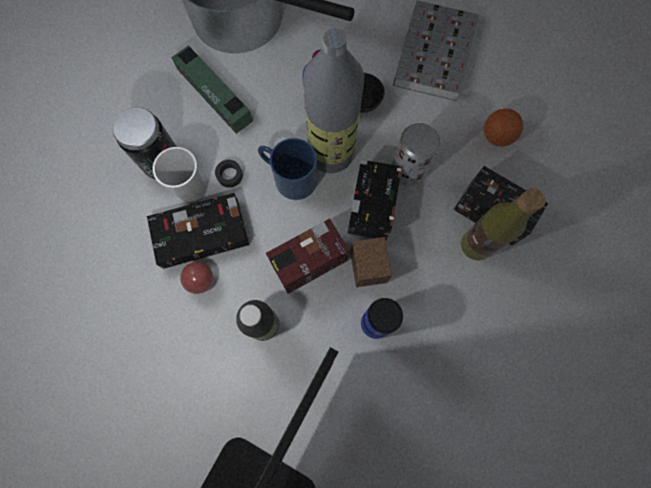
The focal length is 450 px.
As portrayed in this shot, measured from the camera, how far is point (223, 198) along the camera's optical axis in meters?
0.806

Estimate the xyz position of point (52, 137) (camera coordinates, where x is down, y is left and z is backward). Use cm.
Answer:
(-20.9, 53.9, -87.9)

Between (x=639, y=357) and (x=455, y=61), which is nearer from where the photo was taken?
(x=639, y=357)

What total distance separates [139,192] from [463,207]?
0.606 meters

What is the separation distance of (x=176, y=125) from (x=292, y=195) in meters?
0.284

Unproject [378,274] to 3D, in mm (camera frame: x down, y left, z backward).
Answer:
(51, -87, -738)

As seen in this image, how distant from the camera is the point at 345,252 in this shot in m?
0.737

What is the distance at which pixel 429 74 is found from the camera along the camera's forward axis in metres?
0.889

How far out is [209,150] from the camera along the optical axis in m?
0.873

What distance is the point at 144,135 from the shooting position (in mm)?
733

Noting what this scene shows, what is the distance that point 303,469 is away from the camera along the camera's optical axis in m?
0.721

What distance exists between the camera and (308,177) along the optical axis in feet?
2.525

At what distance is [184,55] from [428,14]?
50.0cm

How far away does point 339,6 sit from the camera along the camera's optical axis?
79.2 cm

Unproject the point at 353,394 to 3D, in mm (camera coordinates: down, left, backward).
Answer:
(256, -47, -752)

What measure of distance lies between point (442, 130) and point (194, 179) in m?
0.484

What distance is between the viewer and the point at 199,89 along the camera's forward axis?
86.9 centimetres

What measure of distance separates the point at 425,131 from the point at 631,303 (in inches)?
18.85

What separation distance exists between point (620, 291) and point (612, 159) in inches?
10.22
